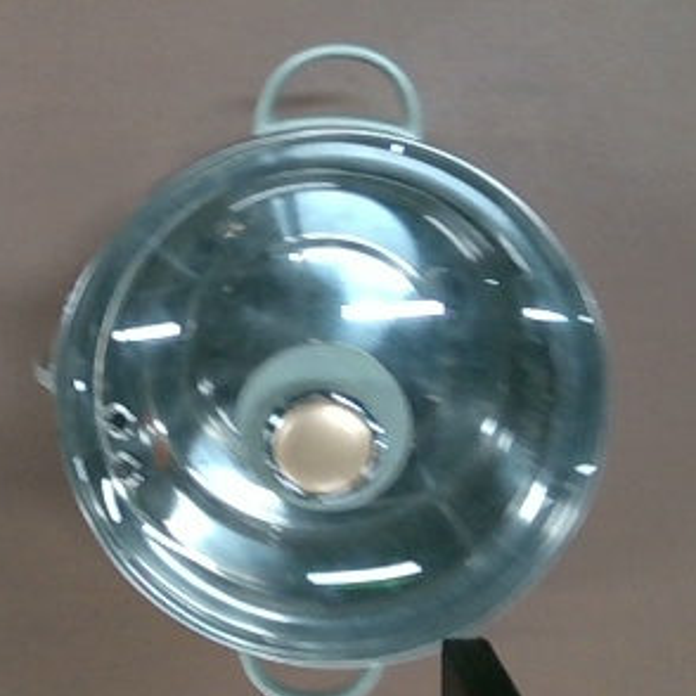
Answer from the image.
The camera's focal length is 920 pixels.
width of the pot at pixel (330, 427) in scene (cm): 24.0
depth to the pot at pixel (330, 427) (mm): 352
